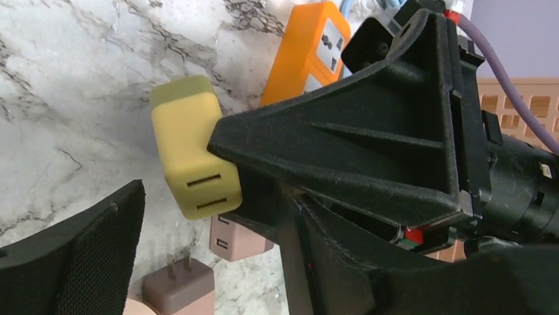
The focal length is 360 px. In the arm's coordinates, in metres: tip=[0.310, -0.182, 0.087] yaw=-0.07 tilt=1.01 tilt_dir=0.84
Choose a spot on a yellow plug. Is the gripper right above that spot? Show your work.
Yellow plug: pixel (200, 175)
Going straight down, the gripper lands at: (209, 187)
Offset right in the picture ≈ -0.014 m
Offset up in the picture ≈ 0.009 m
Picture right, in the arm's axes = (cos(yaw), sin(yaw)) = (cos(-0.07), sin(-0.07)) = (0.998, -0.070)
Picture up, in the arm's axes = (-sin(yaw), cos(yaw)) = (0.070, 0.998)
Move = offset right × picture right + offset up × picture up = -0.014 × (0.998, -0.070) + 0.009 × (0.070, 0.998) = (-0.013, 0.010) m
Goal = tip + move = (0.310, -0.182) + (-0.013, 0.010) = (0.297, -0.172) m
Distance to move = √((-0.013)² + 0.010²) = 0.016 m
Lined up (within 0.02 m)? 0.016 < 0.02, so yes
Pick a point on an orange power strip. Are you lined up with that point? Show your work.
Orange power strip: pixel (308, 67)
Going straight down, the gripper lands at: (209, 187)
Offset right in the picture ≈ 0.142 m
Offset up in the picture ≈ 0.057 m
Picture right, in the arm's axes = (cos(yaw), sin(yaw)) = (cos(-0.07), sin(-0.07)) = (0.998, -0.070)
Picture up, in the arm's axes = (-sin(yaw), cos(yaw)) = (0.070, 0.998)
Move = offset right × picture right + offset up × picture up = 0.142 × (0.998, -0.070) + 0.057 × (0.070, 0.998) = (0.146, 0.047) m
Goal = tip + move = (0.310, -0.182) + (0.146, 0.047) = (0.456, -0.135) m
Distance to move = √(0.146² + 0.047²) = 0.153 m
Lined up (within 0.02 m)? 0.153 ≥ 0.02, so no
